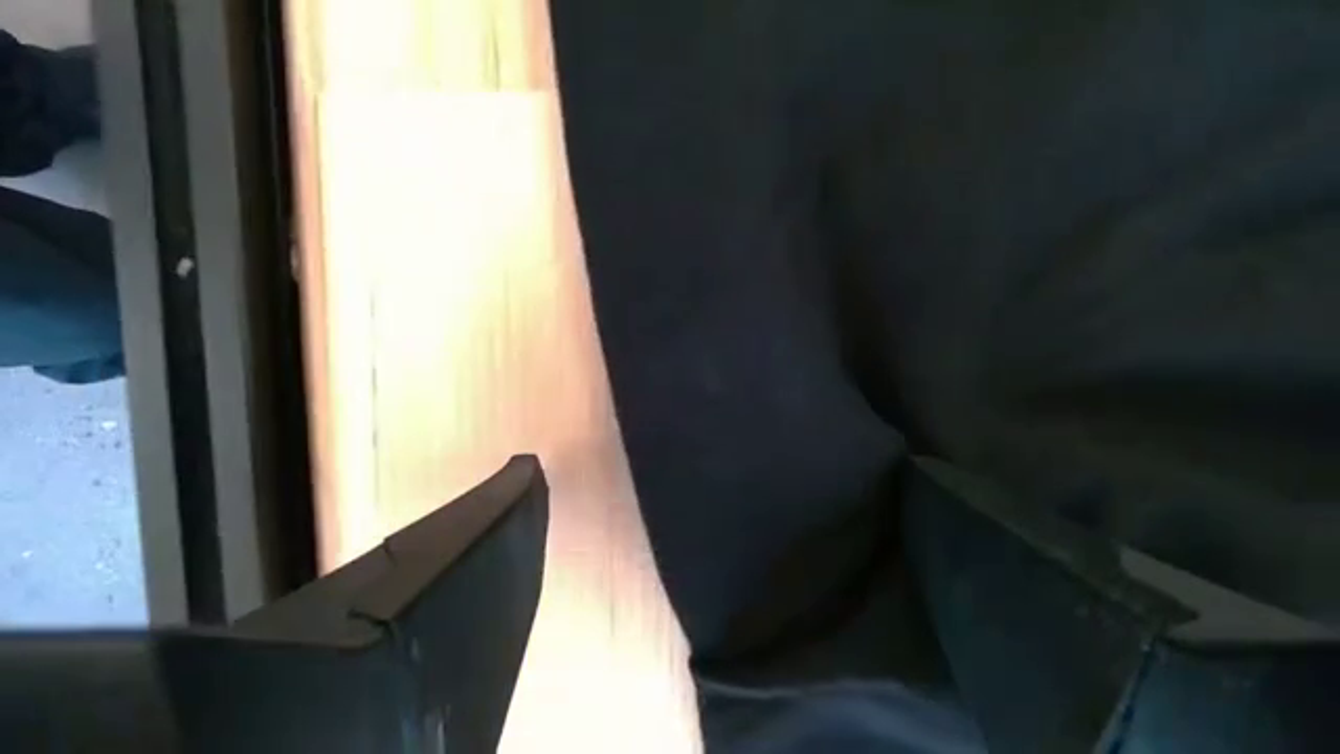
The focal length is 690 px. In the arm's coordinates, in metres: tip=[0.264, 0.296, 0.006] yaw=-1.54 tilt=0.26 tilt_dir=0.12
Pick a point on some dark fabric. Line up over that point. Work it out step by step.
Dark fabric: at (959, 212)
Going straight down, the gripper lands at: (737, 495)
Gap right in the picture ~ 0.033 m
Gap up in the picture ~ 0.045 m
Picture right, in the arm's axes = (cos(yaw), sin(yaw)) = (cos(-1.54), sin(-1.54)) = (0.031, -1.000)
Picture up, in the arm's axes = (-sin(yaw), cos(yaw)) = (1.000, 0.031)
Move = gap right * picture right + gap up * picture up = 0.033 * (0.031, -1.000) + 0.045 * (1.000, 0.031) = (0.046, -0.032) m
Target = tip + move = (0.264, 0.296) + (0.046, -0.032) = (0.310, 0.264) m
Distance to move = sqrt(0.046**2 + (-0.032)**2) = 0.056 m
Lined up already (within 0.02 m)? 0.056 >= 0.02, so no
